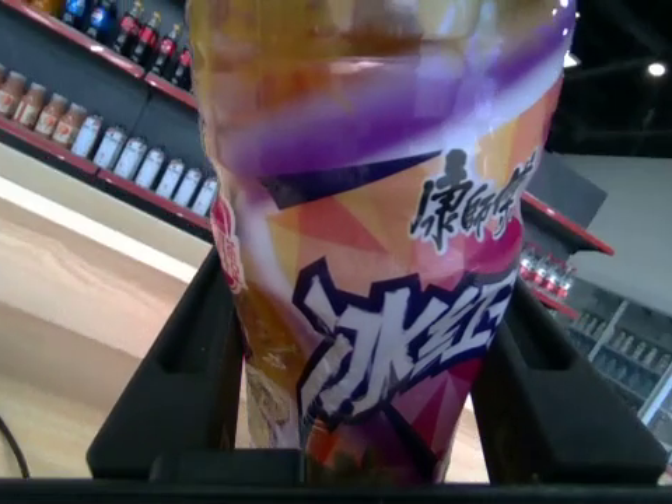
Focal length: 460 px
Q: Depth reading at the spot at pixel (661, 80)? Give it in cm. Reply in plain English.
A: 327.9 centimetres, roughly.
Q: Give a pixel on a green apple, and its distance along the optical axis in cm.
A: No green apple in view, so I can't say.
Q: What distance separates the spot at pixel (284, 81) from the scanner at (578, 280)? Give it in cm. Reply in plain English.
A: I can't find the scanner in this picture.
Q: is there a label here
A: Yes.
